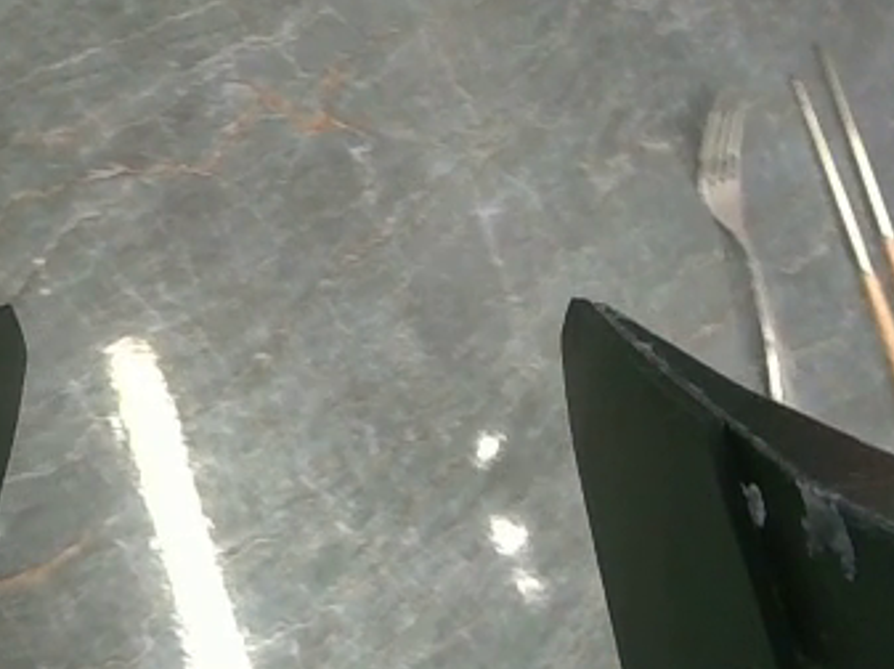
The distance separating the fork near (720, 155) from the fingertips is 39.0 cm.
